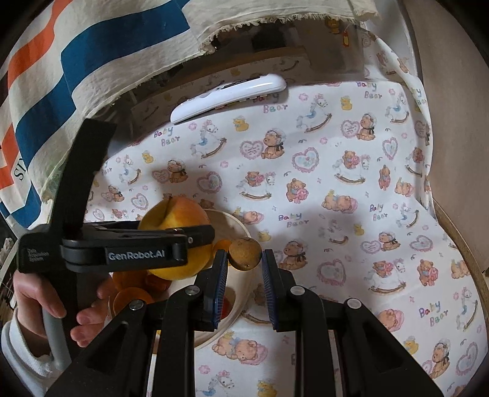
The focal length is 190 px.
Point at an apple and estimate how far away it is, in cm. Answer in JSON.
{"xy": [180, 214], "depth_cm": 16.8}
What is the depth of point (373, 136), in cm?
19.3
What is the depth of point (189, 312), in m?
0.065
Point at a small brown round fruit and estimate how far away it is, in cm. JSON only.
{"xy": [244, 253], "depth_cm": 11.3}
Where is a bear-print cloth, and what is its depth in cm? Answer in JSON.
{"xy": [336, 183], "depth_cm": 22.5}
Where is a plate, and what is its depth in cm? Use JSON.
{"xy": [241, 226], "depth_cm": 20.6}
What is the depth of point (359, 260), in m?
0.174
